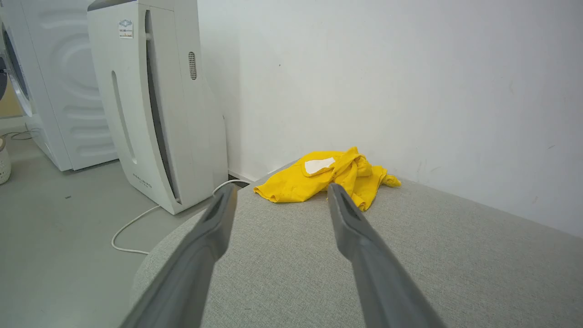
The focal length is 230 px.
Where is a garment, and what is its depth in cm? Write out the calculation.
Pixel: (322, 167)
Opposite edges: (280, 171), (400, 183)
Span in the image = sqrt((400 - 280)^2 + (183 - 171)^2) = 121 px
Actual span ≈ 24.8 cm
Distance from the camera = focal length * actual span / span in the image = 230 * 24.8 / 121 = 47.1 cm
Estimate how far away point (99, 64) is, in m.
0.80
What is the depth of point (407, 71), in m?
0.58
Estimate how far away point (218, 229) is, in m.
0.08
